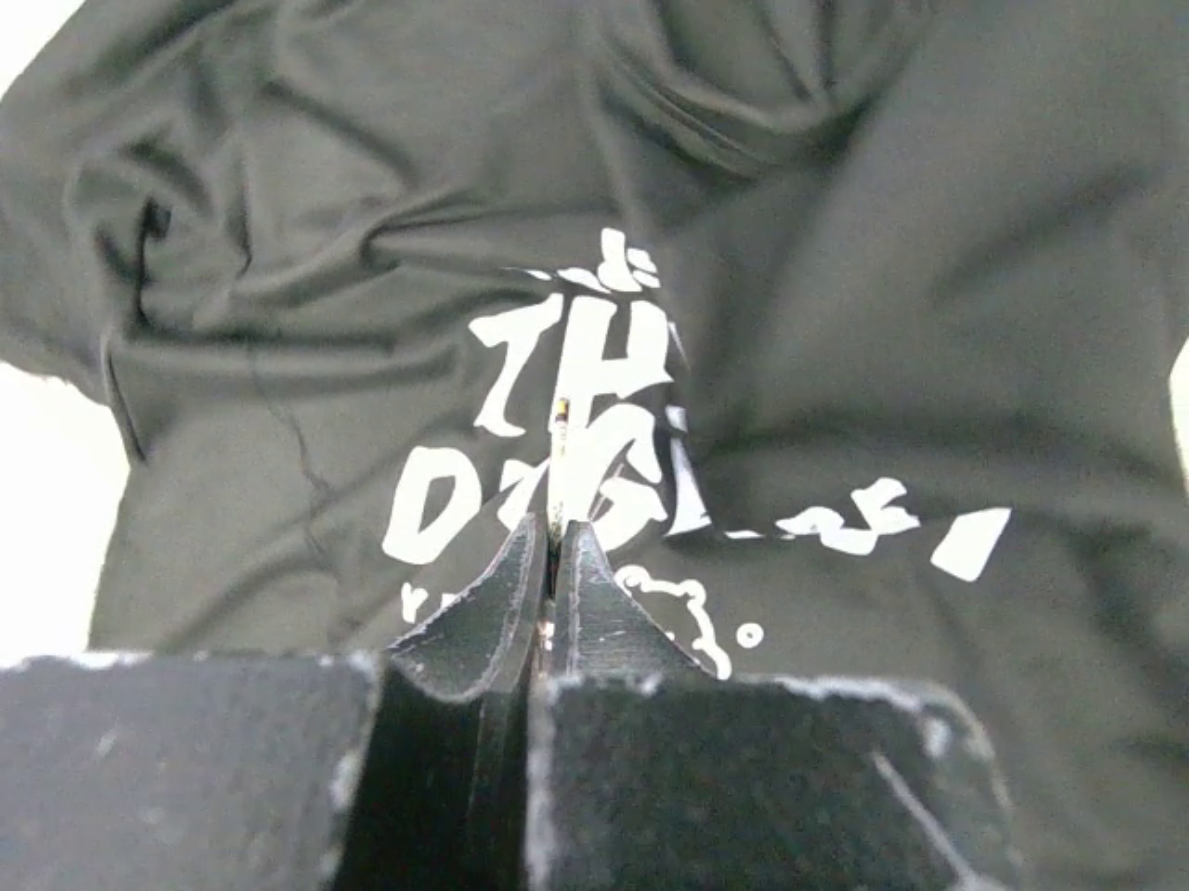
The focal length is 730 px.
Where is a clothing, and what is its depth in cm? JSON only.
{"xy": [840, 264], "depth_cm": 16.9}
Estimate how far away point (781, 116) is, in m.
0.189
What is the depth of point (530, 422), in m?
0.233
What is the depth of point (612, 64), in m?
0.216
